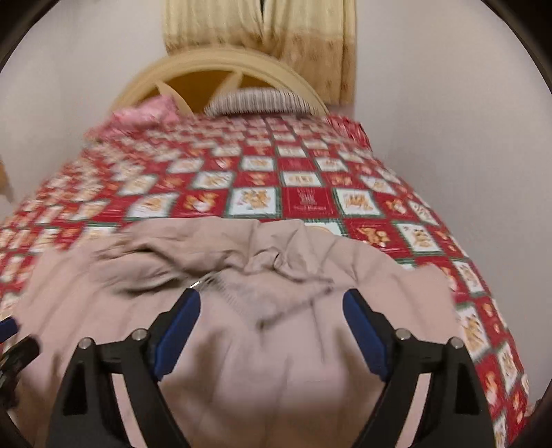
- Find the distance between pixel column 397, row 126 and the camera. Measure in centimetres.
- 144.0 centimetres.
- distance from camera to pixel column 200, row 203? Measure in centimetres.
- 37.2 centimetres.
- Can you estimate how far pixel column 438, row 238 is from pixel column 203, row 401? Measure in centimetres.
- 47.1 centimetres.
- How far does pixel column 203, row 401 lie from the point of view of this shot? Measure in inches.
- 4.4 inches.
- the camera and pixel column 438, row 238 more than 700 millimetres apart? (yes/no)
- No.
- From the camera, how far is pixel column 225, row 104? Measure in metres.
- 1.055 metres.
